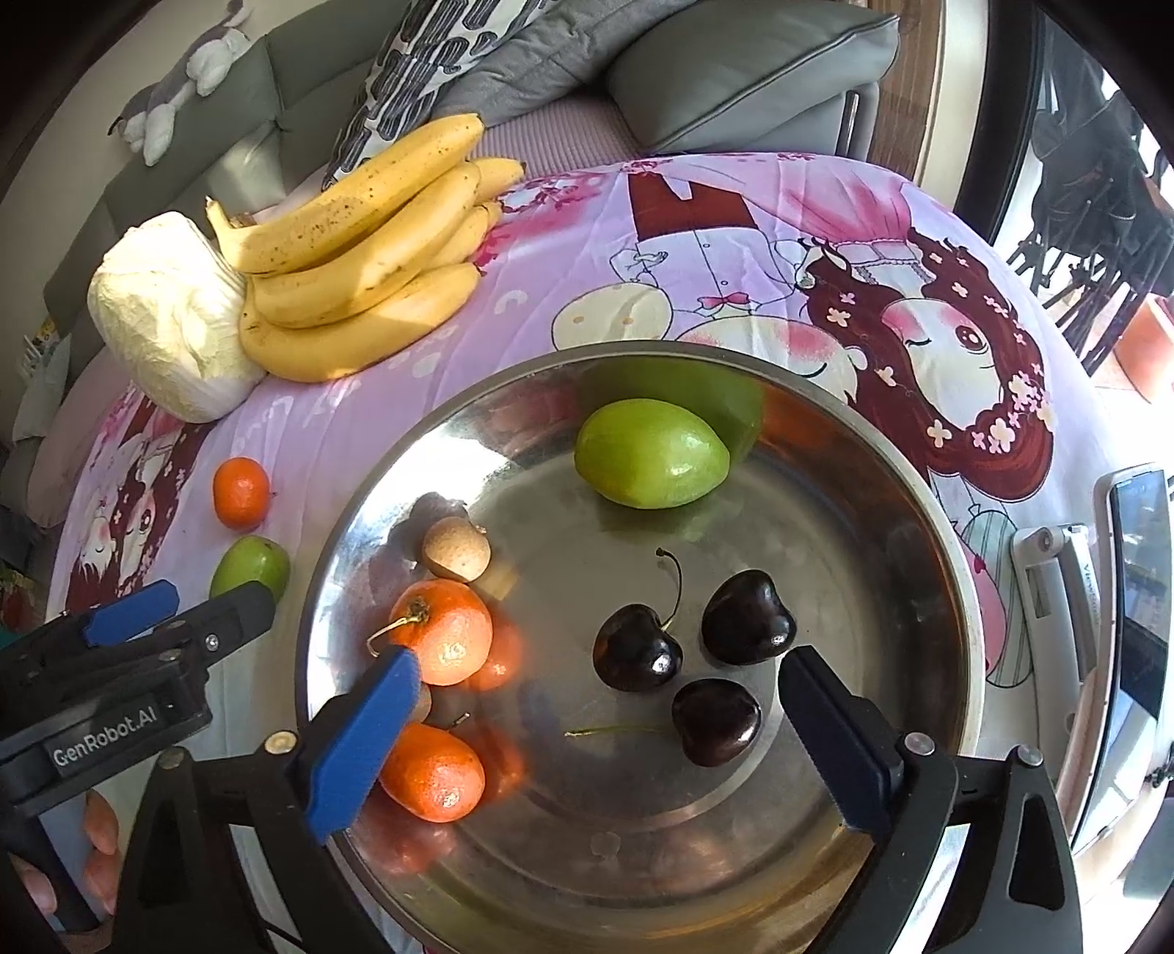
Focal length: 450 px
The physical length of the green fruit near [651, 453] comes to roughly 2 inches.
Looking through the camera, the steel bowl is about 4 inches away.
A straight line from the steel bowl near [954, 588] to the small tan fruit near [456, 549] would be 7 inches long.
The distance from the camera to the green fruit near [651, 453] is 6 inches.
The picture puts the small tan fruit near [456, 549] at a depth of 6 inches.
